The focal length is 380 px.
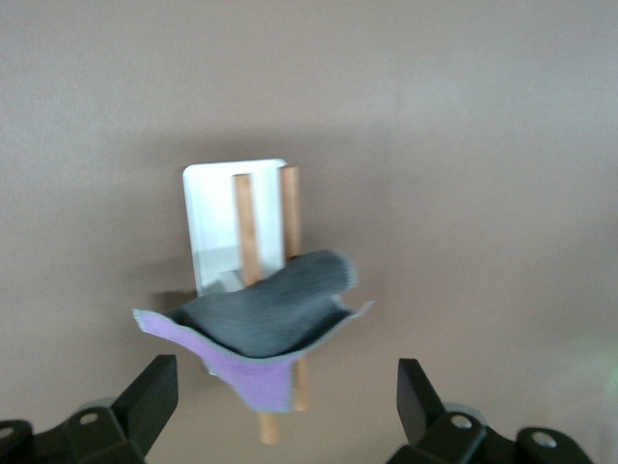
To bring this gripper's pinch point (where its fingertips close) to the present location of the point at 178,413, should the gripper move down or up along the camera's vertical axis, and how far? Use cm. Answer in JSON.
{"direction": "down", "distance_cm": 14.4}

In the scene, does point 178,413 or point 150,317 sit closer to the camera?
point 150,317

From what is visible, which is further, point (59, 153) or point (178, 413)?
point (178, 413)

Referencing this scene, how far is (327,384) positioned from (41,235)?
0.373m

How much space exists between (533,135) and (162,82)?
1.617 feet

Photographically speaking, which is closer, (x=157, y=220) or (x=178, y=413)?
(x=157, y=220)

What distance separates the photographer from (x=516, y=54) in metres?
0.489

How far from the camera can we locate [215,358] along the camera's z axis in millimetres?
310

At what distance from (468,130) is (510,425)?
1.772 ft

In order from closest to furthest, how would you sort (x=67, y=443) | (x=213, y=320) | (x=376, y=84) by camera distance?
(x=67, y=443), (x=213, y=320), (x=376, y=84)

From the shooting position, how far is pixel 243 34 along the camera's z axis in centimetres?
36.4

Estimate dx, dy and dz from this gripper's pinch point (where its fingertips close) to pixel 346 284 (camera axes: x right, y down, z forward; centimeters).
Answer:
(3.9, -2.1, 15.5)

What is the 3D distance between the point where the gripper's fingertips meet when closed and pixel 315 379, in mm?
351

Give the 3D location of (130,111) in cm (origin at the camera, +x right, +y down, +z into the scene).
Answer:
(-16.8, -11.5, 34.5)

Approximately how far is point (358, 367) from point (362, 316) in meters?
0.077

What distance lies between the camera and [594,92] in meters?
0.556

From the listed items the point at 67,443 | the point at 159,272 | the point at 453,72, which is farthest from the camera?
the point at 453,72

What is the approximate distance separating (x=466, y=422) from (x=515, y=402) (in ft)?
2.266

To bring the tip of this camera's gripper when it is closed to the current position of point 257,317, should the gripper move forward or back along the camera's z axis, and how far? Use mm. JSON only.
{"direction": "forward", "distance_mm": 133}

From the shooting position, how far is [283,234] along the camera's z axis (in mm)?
328

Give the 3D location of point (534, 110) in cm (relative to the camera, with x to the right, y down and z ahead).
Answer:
(31.3, -17.6, 52.2)

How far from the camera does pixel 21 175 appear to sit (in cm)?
32.5

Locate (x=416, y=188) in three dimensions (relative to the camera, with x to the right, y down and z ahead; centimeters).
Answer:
(13.4, -6.2, 48.0)

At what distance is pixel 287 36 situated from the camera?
0.379m

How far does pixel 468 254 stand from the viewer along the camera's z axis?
54.0 centimetres

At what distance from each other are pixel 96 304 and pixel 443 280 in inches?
17.13

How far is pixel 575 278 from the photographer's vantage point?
645 mm
